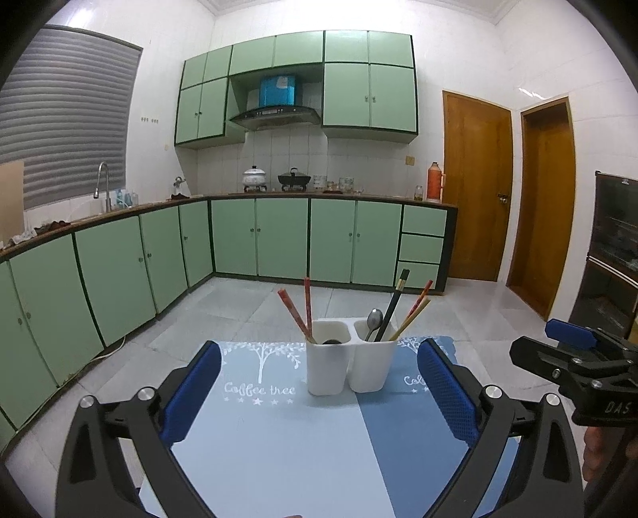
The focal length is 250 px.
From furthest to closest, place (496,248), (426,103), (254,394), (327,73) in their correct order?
(496,248), (426,103), (327,73), (254,394)

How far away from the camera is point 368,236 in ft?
6.20

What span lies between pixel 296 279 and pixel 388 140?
156.3cm

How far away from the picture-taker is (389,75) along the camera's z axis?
1.47 metres

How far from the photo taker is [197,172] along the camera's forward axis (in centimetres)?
245.1

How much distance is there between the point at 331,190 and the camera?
77.55 inches

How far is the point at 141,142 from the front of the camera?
152.4 cm

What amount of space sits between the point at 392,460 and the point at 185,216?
6.490 feet

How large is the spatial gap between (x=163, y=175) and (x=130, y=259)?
1221 millimetres

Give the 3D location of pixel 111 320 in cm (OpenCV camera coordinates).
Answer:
(-121.4, 29.1, 102.0)

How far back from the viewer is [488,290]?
6.880ft

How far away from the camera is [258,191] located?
207.1 cm

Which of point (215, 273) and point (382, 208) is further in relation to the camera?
point (215, 273)

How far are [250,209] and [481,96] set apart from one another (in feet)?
8.87

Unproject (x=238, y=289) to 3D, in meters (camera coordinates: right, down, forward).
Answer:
(-0.693, 0.160, 1.998)

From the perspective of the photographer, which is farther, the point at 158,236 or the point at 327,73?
the point at 327,73

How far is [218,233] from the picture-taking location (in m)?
2.09
